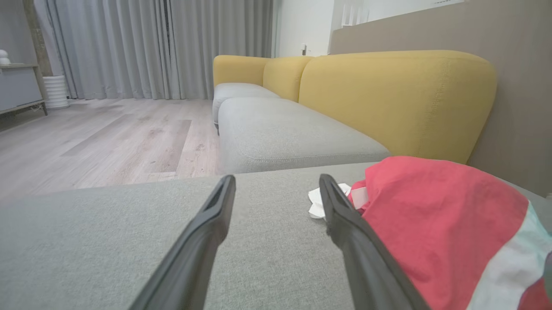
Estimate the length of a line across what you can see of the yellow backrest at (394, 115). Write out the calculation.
Actual size ≈ 39.6 cm
Edges: (390, 151), (402, 51)
Size in pixels = √((402 - 390)² + (151 - 51)²) = 101 px
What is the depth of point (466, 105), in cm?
66.4
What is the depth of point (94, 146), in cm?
140.6
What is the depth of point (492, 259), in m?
0.192
